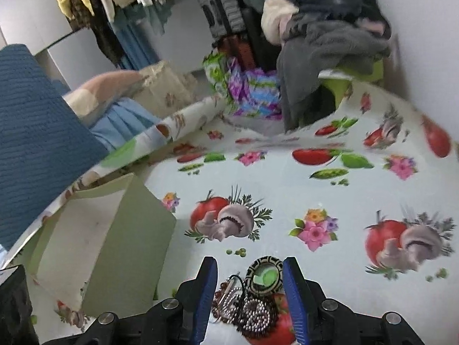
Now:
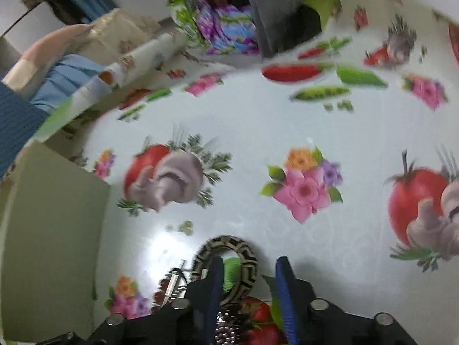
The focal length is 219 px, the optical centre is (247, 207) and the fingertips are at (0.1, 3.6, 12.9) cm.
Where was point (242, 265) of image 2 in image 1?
[278, 272]
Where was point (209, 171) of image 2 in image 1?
[257, 219]
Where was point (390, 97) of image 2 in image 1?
[374, 174]
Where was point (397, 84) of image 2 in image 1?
[380, 164]
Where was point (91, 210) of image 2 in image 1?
[164, 235]
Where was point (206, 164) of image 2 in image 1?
[255, 214]
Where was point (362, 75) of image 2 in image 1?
[358, 160]
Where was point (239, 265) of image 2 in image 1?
[277, 272]
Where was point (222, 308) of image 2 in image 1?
[262, 298]
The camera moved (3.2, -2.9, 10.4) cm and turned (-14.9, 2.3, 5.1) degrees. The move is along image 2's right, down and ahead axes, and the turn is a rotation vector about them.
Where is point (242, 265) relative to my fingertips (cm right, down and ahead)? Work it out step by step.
Match in image 1: (278, 272)
Lens distortion: small
Without the rotation = (278, 272) rotated by (14.9, -2.3, -5.1) degrees = (271, 211)
Parallax in y = 211 - 265 = -54 px
Pixels from centre = 211 - 207 = 4 px
Depth = (focal length · move down - pixels from centre · move ahead) / parallax = (219 · (-2.9) - 4 · 10.4) / (-54) = (-635.1 - 41.6) / (-54) = -676.7 / (-54) = 12.5 cm
Right of the camera = (x - centre x) · depth / focal length = (242 - 247) · 12.5 / 219 = -0.3 cm
Down from the camera = (y - centre y) · depth / focal length = (265 - 207) · 12.5 / 219 = 3.3 cm
From the fingertips = (right, down, depth) - fingertips = (-0.3, 3.3, 12.5) - (0.1, 3.6, 12.9) = (-0.4, -0.3, -0.4) cm
Between the fingers? yes
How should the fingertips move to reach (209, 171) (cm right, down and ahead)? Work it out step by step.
Match in image 1: (257, 219)
Lens distortion: small
Without the rotation = (257, 219) rotated by (14.9, -2.3, -5.1) degrees = (247, 161)
Parallax in x = 247 - 209 = 38 px
Pixels from centre = 247 - 247 = 0 px
Depth = (focal length · move right - pixels from centre · move ahead) / parallax = (219 · 3.2 - 0 · 10.4) / 38 = (700.8 - 0) / 38 = 700.8 / 38 = 18.4 cm
Right of the camera = (x - centre x) · depth / focal length = (209 - 247) · 18.4 / 219 = -3.2 cm
Down from the camera = (y - centre y) · depth / focal length = (171 - 207) · 18.4 / 219 = -3.0 cm
From the fingertips = (right, down, depth) - fingertips = (-3.2, -3.0, 18.4) - (0.1, 3.6, 12.9) = (-3.3, -6.6, 5.5) cm
Between the fingers? no
